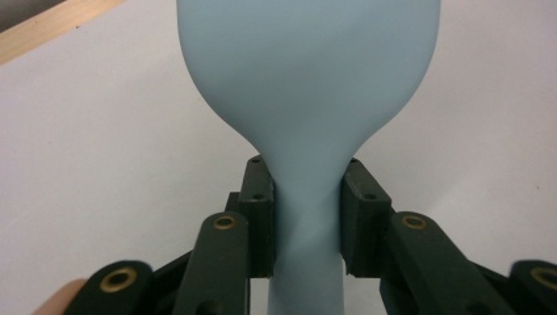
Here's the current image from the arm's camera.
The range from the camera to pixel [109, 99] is 0.230 m.
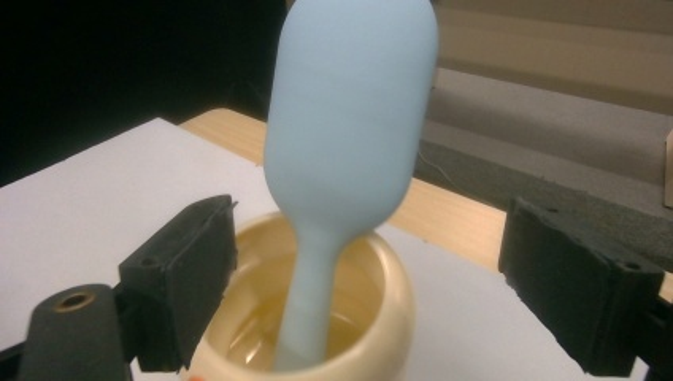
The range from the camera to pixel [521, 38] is 1.266 m.
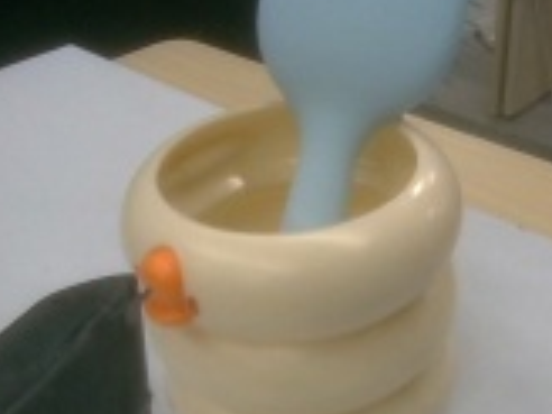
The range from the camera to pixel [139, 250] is 0.206 m.
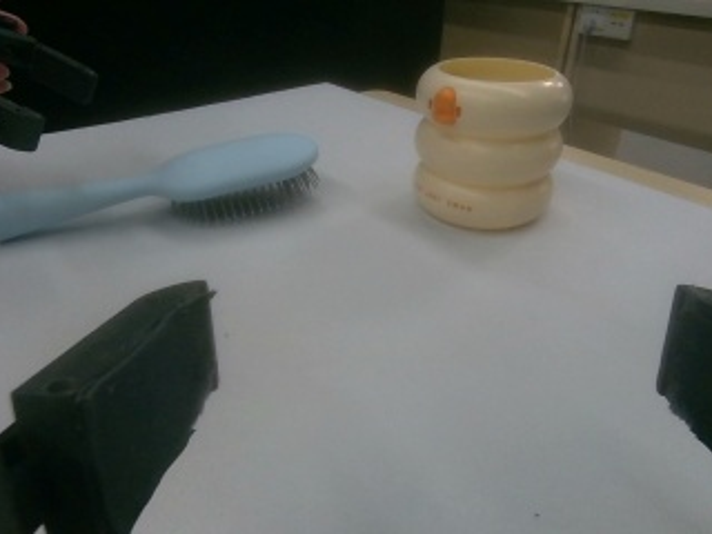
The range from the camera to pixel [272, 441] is 0.197 m.
